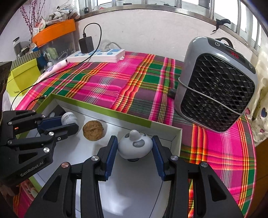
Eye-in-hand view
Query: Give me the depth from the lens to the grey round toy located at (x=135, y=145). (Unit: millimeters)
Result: Depth: 105 mm.
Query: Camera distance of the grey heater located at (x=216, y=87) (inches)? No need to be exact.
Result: I'd say 4 in.
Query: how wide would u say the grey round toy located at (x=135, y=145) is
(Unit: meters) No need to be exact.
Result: roughly 0.04 m
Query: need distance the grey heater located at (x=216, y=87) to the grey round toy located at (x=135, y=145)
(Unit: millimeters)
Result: It's about 117 mm.
